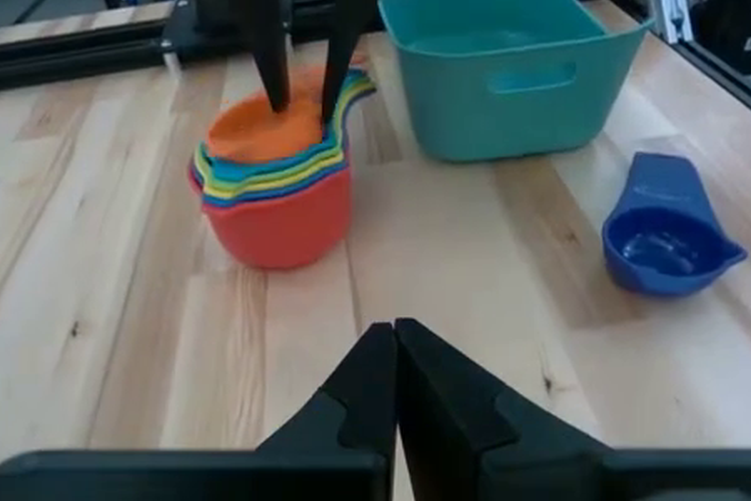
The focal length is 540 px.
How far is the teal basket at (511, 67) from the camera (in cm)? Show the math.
Physical size ≈ 12.7 cm
Opposite edges: (396, 52), (636, 52)
Apparent size = 636 − 396 = 240 px
Distance = focal length × physical size ÷ apparent size = 540 × 12.7 ÷ 240 = 28.6 cm
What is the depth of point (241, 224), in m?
0.261
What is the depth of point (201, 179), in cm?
26.0
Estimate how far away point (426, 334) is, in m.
0.099
